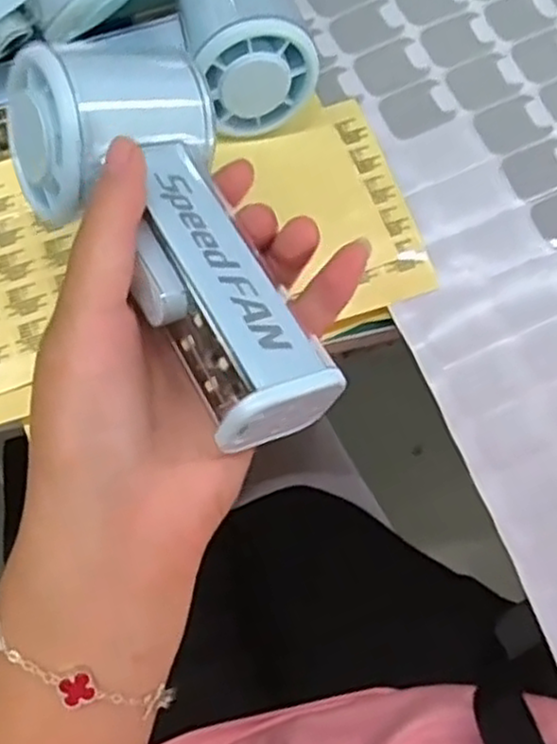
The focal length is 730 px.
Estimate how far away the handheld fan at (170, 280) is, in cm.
23.7
